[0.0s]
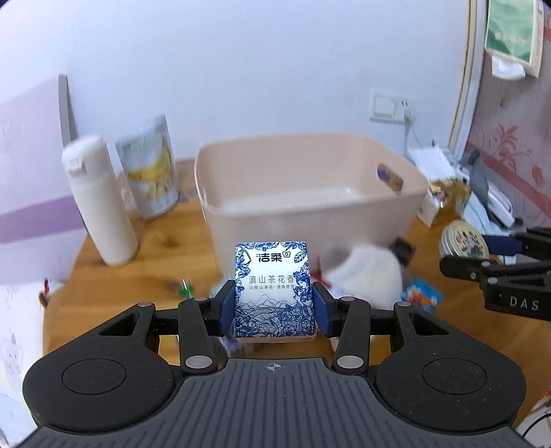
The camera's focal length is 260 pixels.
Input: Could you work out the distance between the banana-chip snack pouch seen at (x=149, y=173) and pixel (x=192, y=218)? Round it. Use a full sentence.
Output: The estimated distance from pixel (x=192, y=218) to the banana-chip snack pouch seen at (x=149, y=173) is 11 cm.
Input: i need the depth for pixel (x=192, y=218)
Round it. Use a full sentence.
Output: In this image, the depth of pixel (x=192, y=218) is roughly 42 cm.
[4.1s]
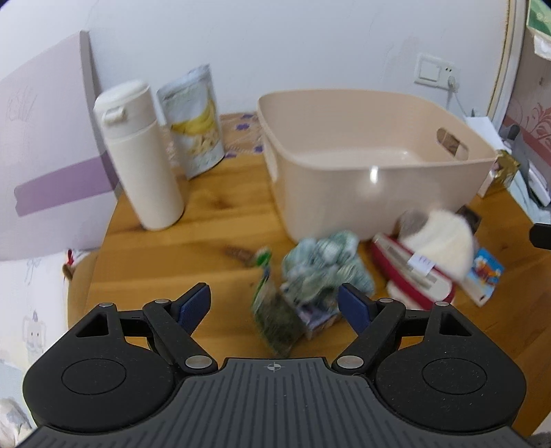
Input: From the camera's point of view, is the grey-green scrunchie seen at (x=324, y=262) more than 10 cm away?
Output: yes
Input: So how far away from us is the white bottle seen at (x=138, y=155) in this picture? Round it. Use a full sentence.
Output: Seen from the camera, the white bottle seen at (x=138, y=155) lies at a depth of 23 cm.
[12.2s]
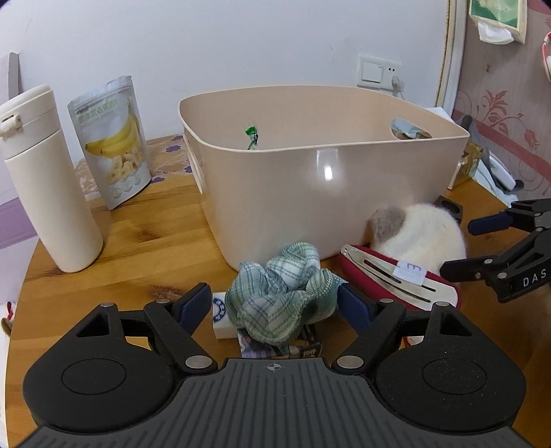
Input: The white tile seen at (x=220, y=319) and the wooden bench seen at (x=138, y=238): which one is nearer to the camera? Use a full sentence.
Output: Checking the white tile seen at (x=220, y=319) against the wooden bench seen at (x=138, y=238), the one with less depth is the white tile.
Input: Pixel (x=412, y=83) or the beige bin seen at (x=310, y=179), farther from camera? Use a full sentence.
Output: Of pixel (x=412, y=83) and the beige bin seen at (x=310, y=179), the one sitting further away is pixel (x=412, y=83).
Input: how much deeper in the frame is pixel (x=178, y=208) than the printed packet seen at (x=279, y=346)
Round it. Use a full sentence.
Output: The distance from the camera to pixel (x=178, y=208) minus the distance to the printed packet seen at (x=279, y=346) comes out to 16 cm.
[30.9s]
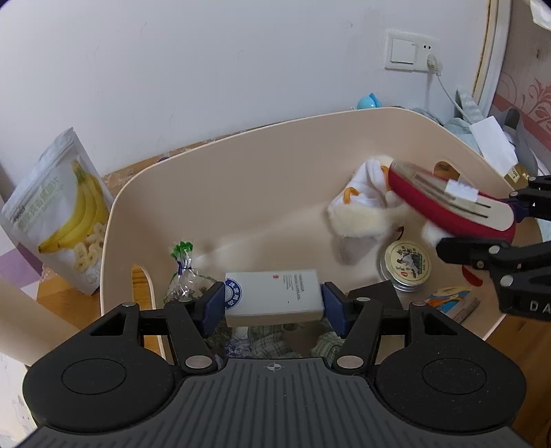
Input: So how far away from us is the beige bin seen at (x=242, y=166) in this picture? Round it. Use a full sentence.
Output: The camera depth at the beige bin seen at (x=242, y=166) is 22 cm.
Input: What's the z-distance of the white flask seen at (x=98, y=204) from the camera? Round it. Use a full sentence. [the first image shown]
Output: In camera coordinates, the white flask seen at (x=98, y=204) has a depth of 26 cm.
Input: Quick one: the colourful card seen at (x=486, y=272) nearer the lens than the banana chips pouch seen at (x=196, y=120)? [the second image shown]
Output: yes
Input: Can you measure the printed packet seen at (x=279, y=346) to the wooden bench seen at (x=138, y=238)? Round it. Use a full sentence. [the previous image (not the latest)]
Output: The vector from the printed packet seen at (x=279, y=346) to the wooden bench seen at (x=138, y=238) has a length of 20 cm.
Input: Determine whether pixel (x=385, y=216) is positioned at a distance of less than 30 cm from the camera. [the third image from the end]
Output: yes
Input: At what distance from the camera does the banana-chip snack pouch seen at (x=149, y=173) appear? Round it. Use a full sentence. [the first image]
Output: The distance from the camera to the banana-chip snack pouch seen at (x=149, y=173) is 39 cm.
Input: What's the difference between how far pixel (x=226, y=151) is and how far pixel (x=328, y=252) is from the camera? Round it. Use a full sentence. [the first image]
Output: Subtracting the depth of pixel (x=328, y=252) from that of pixel (x=226, y=151) gives 10 cm.
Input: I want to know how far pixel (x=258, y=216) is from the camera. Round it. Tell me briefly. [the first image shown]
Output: Pixel (x=258, y=216) lies at roughly 23 cm from the camera.
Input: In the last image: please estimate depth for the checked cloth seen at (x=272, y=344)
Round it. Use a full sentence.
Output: The estimated depth of the checked cloth seen at (x=272, y=344) from the camera is 17 cm.
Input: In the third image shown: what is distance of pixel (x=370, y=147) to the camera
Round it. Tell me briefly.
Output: The camera depth at pixel (x=370, y=147) is 15 cm.
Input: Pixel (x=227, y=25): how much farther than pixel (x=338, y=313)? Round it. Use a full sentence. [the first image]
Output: The difference in camera distance, pixel (x=227, y=25) minus pixel (x=338, y=313), is 33 cm.
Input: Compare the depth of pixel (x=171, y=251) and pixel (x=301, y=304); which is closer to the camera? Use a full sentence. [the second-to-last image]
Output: In the depth comparison of pixel (x=171, y=251) and pixel (x=301, y=304), the closer one is pixel (x=301, y=304).
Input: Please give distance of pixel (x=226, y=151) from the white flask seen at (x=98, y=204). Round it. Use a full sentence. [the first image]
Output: The segment joining pixel (x=226, y=151) and the white flask seen at (x=98, y=204) has a length of 21 cm.
